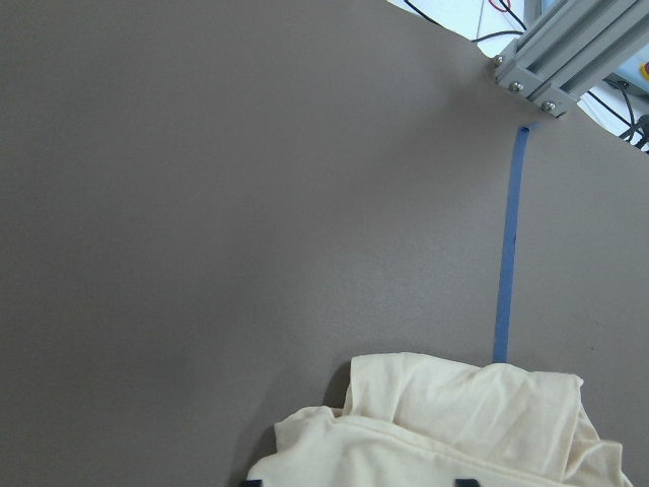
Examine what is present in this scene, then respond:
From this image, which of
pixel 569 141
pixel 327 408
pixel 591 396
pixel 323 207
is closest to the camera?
pixel 327 408

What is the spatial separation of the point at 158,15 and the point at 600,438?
0.375m

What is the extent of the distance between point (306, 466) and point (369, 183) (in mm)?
166

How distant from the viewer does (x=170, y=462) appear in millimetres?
200

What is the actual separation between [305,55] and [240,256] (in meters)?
0.154

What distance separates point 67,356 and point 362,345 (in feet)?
0.461

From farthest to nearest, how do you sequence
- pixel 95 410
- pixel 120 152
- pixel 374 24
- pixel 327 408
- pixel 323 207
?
pixel 374 24 > pixel 323 207 > pixel 120 152 > pixel 327 408 > pixel 95 410

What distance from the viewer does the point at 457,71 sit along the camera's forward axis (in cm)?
36.9

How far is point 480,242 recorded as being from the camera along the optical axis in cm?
31.1

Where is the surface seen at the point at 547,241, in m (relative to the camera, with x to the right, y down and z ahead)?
(0.157, -0.003, 0.334)

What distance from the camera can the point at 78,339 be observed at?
204 millimetres

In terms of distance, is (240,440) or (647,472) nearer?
(240,440)

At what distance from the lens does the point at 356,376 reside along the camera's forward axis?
0.766ft

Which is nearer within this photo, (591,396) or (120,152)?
(120,152)

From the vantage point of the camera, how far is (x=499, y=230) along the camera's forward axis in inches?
12.65

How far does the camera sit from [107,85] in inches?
10.02

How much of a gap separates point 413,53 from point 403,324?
0.694 ft

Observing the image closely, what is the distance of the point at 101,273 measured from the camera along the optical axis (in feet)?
0.714

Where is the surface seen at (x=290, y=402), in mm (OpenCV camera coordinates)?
(-17, 76, 229)

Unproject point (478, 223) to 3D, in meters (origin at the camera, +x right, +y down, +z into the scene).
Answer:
(0.103, -0.015, 0.317)

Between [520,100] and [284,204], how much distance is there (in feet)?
0.774

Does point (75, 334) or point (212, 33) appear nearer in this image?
point (75, 334)

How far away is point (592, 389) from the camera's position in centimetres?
30.1
